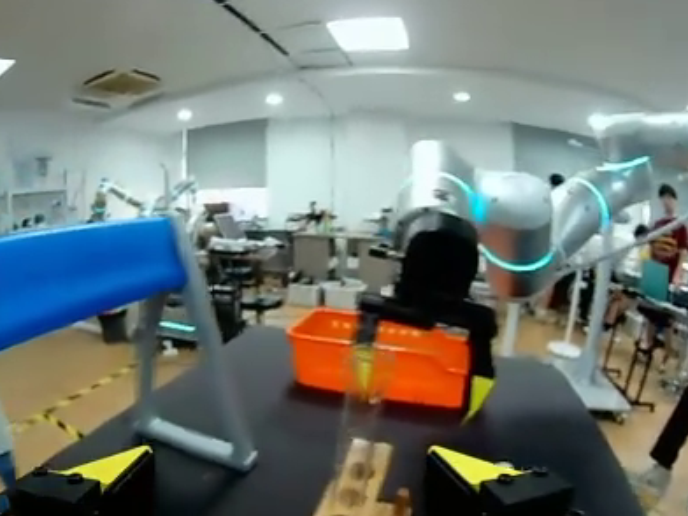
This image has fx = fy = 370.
**how far away is the spot at (265, 64) from the camera in this shot**
The depth of the spot at (265, 64) is 3.55 metres.

**Between the spot at (292, 46) and the spot at (237, 18), which is further from where the shot was taken?**
Of the pair the spot at (237, 18) and the spot at (292, 46), the one farther out is the spot at (292, 46).

**Which is farther away in this picture, the spot at (250, 116) or the spot at (315, 14)?**
Between the spot at (250, 116) and the spot at (315, 14), the more distant from the lens is the spot at (250, 116).

**what is distance between the spot at (315, 14) and the spot at (292, 46)**
As the crow flies, the spot at (315, 14) to the spot at (292, 46) is 0.69 metres.

**How far are the spot at (46, 167) and the spot at (265, 64) from each other?**
As the crow flies, the spot at (46, 167) to the spot at (265, 64) is 2.95 metres.

**Give me the range from the camera to the spot at (74, 218).**
The distance from the camera to the spot at (74, 218) is 3.97 metres.

**camera to the spot at (46, 167) distance pls**
The camera is separated from the spot at (46, 167) by 3.46 metres.

**Now find how far the spot at (237, 18) is from the spot at (74, 218).**
The actual distance between the spot at (74, 218) and the spot at (237, 18) is close to 3.39 metres.

